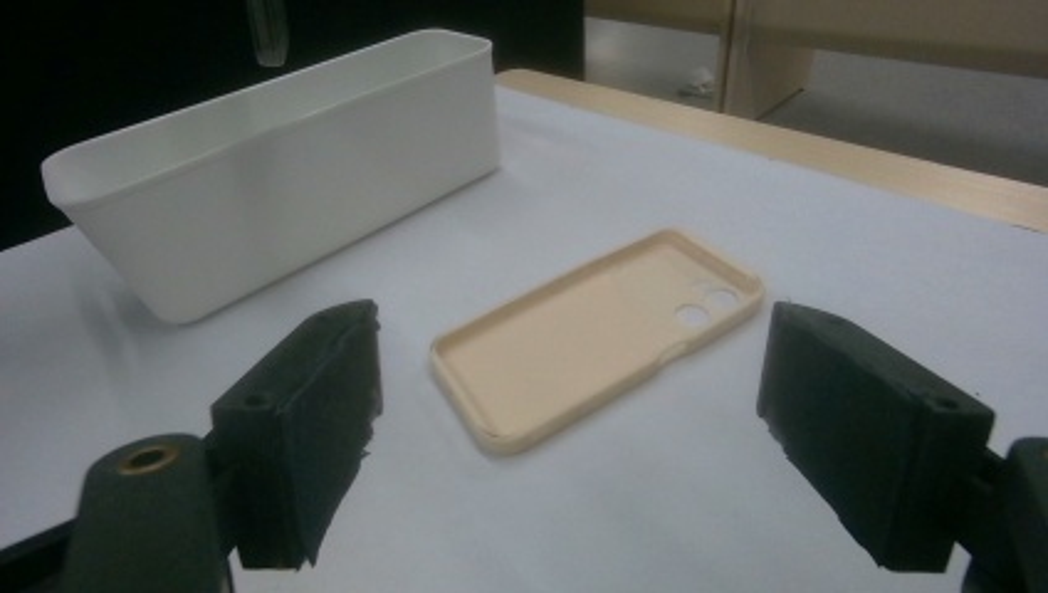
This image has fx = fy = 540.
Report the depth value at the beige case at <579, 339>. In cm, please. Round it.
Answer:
28 cm
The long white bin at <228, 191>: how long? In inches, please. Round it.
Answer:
10 in
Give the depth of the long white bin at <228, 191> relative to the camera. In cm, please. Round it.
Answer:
30 cm
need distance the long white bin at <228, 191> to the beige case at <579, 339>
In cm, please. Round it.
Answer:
21 cm
